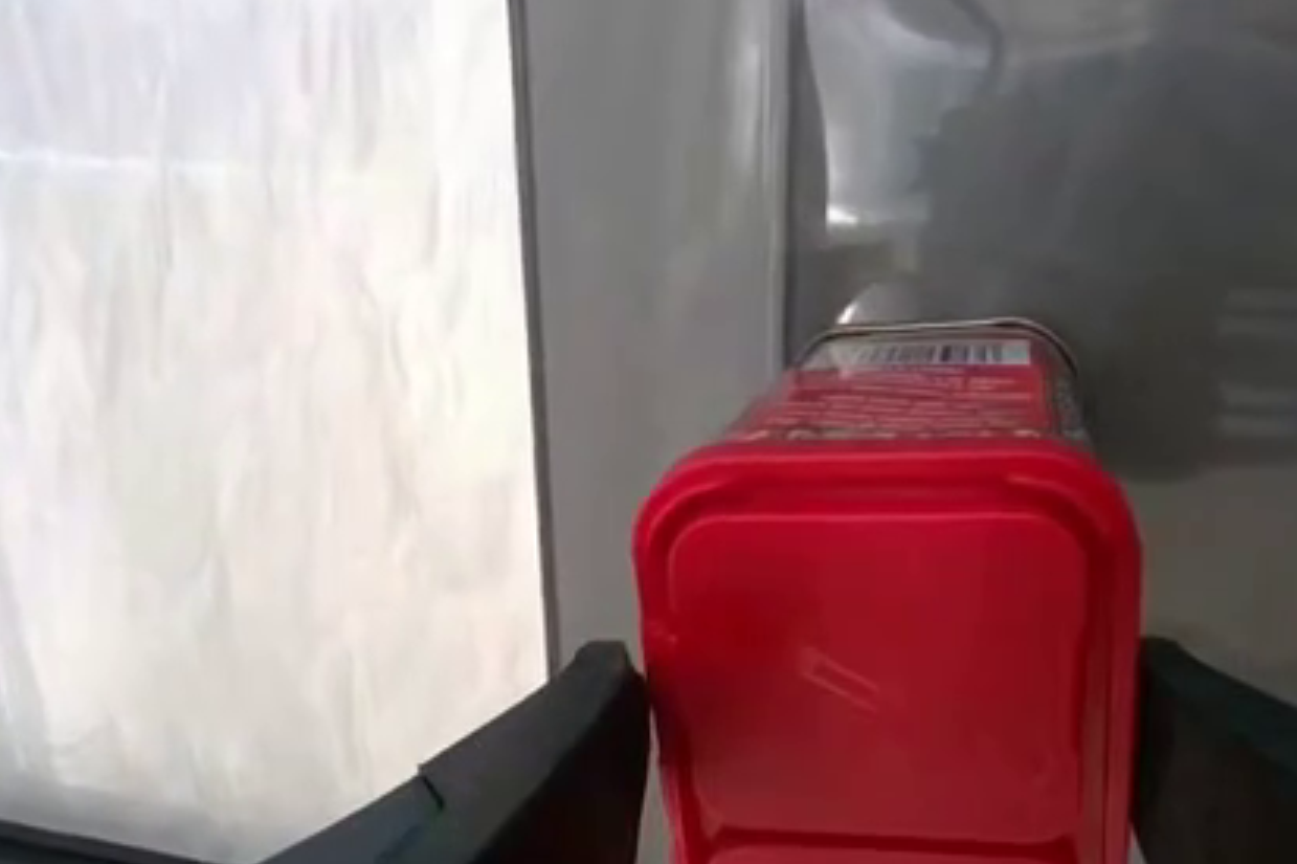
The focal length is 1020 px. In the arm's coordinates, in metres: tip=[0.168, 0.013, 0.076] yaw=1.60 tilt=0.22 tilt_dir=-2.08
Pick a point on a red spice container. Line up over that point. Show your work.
Red spice container: pixel (890, 727)
Spot straight below the gripper: (879, 698)
Gap right in the image ≈ 0.002 m
Gap up in the image ≈ 0.003 m
Image right, in the arm's axes = (cos(yaw), sin(yaw)) = (cos(1.60), sin(1.60)) = (-0.029, 1.000)
Image up, in the arm's axes = (-sin(yaw), cos(yaw)) = (-1.000, -0.029)
Move = gap right · image right + gap up · image up = 0.002 · (-0.029, 1.000) + 0.003 · (-1.000, -0.029) = (-0.003, 0.002) m
New position = tip + move = (0.168, 0.013) + (-0.003, 0.002) = (0.165, 0.015) m
Length of the move = √((-0.003)² + 0.002²) = 0.004 m
Already lined up (within 0.02 m)? 0.004 < 0.02, so yes
